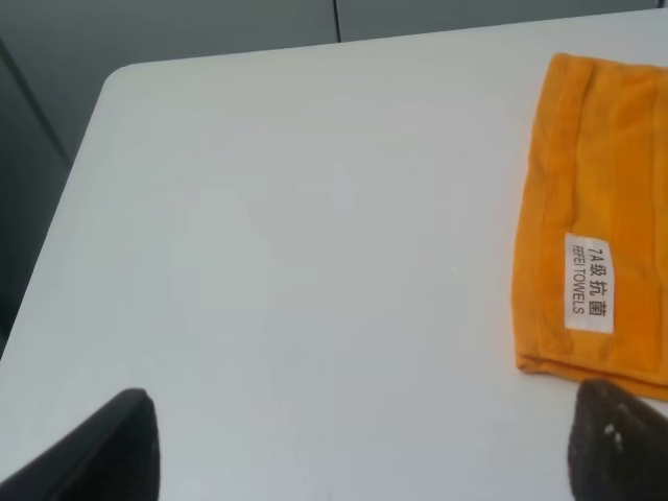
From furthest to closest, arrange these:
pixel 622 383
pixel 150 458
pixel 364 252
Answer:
pixel 364 252 → pixel 622 383 → pixel 150 458

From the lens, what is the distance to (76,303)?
1.601 ft

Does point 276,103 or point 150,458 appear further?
point 276,103

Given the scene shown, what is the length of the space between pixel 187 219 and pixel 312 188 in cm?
10.9

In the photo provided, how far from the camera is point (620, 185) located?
47.9 centimetres

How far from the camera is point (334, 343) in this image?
0.442 m

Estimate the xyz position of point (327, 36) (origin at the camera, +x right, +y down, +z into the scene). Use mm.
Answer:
(-7, -255, 766)

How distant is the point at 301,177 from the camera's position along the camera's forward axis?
55.2 cm

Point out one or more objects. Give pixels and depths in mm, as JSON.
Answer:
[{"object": "towel", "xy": [610, 198], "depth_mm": 474}]

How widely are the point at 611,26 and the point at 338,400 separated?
0.479 metres

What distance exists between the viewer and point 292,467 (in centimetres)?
39.0

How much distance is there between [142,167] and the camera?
1.907 feet

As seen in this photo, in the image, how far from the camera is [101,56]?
803mm

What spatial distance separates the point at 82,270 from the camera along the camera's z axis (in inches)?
20.01

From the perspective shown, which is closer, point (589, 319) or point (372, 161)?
point (589, 319)

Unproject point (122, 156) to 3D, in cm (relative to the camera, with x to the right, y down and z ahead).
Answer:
(-19.5, -8.6, 59.3)

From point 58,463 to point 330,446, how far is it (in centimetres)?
33.0

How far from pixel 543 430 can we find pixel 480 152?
0.249m
